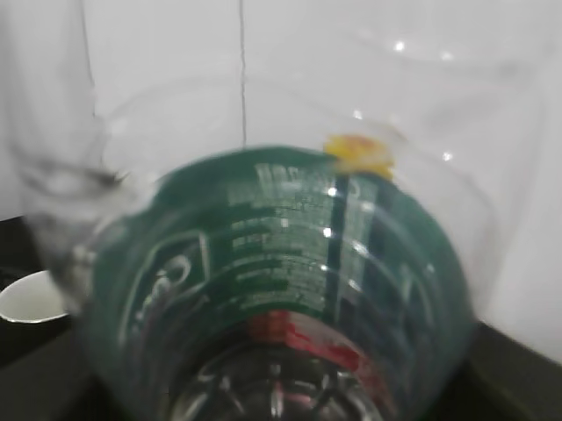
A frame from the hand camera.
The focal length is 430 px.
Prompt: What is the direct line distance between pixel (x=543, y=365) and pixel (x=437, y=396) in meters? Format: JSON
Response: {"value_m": 0.018}

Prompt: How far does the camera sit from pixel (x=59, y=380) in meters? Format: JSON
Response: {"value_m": 0.064}

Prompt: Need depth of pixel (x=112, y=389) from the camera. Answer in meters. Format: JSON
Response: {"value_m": 0.068}

